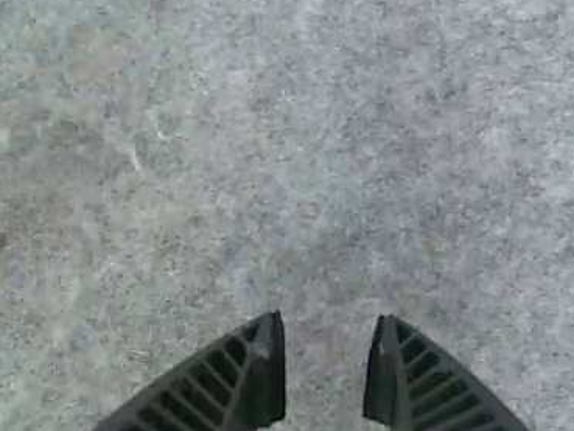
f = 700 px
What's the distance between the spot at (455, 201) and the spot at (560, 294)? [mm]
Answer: 38 millimeters.
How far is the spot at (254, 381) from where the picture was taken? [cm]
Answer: 12.0 centimeters.
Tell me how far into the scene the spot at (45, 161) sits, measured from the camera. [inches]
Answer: 8.5 inches.
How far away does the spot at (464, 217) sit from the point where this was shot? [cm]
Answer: 19.8 centimeters.
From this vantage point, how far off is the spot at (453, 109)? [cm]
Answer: 21.0 centimeters.
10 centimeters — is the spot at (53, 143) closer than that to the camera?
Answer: No.
